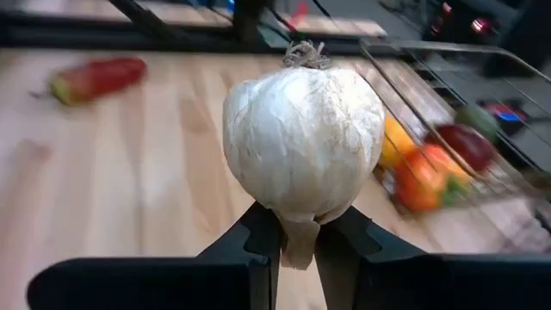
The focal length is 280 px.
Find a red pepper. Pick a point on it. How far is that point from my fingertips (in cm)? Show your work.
Where the fingertips would meet: at (302, 201), depth: about 10.9 cm
Red pepper: at (81, 83), depth: about 33.5 cm
Ahead = object depth - fingertip depth = 33.5 - 10.9 = 22.6 cm
Right of the fingertips: about -24.3 cm
Down from the fingertips: about -10.3 cm
Straight-line distance = sqrt(ahead^2 + right^2 + down^2) = sqrt(22.6^2 + (-24.3)^2 + (-10.3)^2) = 34.7 cm
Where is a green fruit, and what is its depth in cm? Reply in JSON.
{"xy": [473, 116], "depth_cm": 43.4}
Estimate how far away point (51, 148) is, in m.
0.30
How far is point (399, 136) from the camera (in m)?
0.34
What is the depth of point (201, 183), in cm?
30.7
